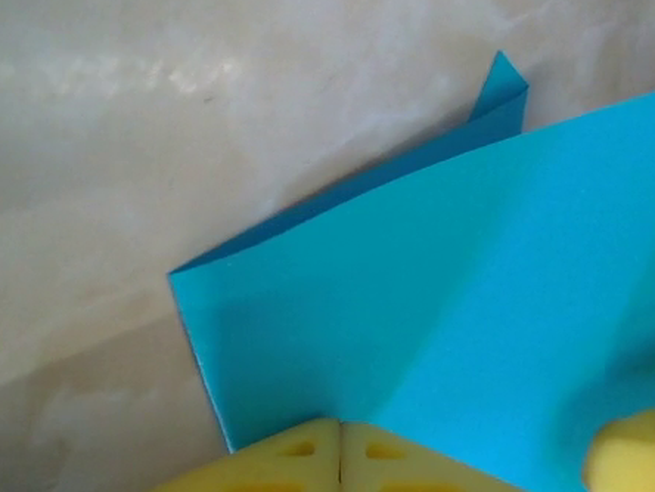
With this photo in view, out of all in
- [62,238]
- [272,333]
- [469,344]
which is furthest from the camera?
[469,344]

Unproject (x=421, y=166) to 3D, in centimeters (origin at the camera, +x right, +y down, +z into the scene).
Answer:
(1.6, -1.4, 9.9)

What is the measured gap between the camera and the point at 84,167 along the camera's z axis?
0.061 m

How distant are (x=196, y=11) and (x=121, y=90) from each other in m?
0.013

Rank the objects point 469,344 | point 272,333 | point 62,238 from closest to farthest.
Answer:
point 62,238 → point 272,333 → point 469,344

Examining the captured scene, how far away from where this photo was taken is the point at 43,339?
63 mm

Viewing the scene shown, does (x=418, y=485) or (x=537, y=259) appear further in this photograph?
(x=537, y=259)

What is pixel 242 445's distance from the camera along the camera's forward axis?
0.279 ft

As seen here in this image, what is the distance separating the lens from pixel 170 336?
0.074 m

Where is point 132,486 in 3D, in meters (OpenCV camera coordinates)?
(-0.025, 0.031, 0.076)

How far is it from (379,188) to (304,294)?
0.019m

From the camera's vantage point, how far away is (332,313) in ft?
0.282

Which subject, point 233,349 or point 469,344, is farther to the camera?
point 469,344

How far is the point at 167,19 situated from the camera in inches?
2.50

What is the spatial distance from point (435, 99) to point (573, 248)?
3.8 cm

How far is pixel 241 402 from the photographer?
8.3 cm

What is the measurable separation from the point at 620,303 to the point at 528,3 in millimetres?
62

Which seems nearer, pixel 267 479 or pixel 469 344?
pixel 267 479

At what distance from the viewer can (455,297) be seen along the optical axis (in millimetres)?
99

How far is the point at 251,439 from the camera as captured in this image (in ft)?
0.280

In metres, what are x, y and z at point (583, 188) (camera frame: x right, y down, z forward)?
(0.047, -0.010, 0.104)

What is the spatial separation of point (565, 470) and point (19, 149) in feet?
0.384
